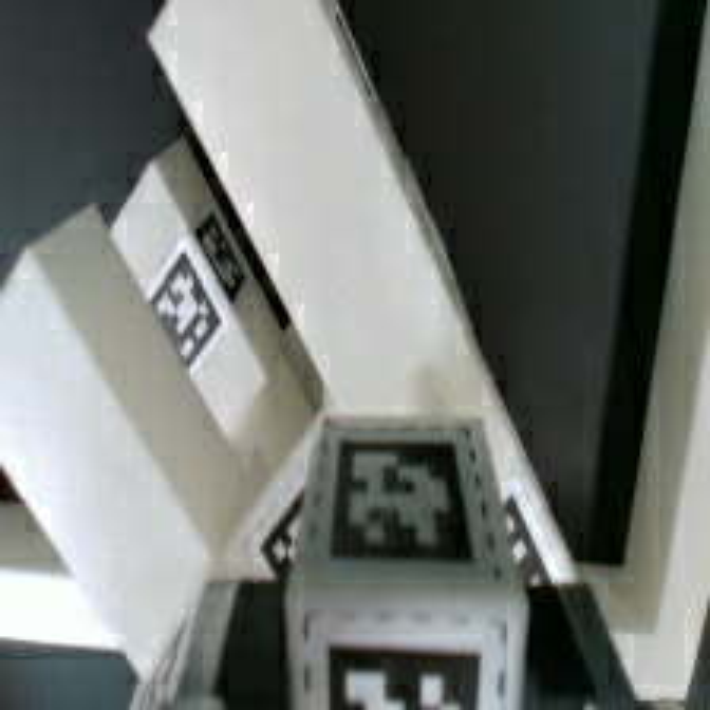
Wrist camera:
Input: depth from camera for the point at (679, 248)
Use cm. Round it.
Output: ~21 centimetres
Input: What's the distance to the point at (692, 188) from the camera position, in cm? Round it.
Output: ~20 centimetres
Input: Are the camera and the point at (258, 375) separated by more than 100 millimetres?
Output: Yes
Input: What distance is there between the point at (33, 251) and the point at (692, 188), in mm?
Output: ~223 millimetres
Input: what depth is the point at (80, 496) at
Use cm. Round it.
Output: ~13 centimetres
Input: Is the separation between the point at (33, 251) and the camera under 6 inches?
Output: Yes
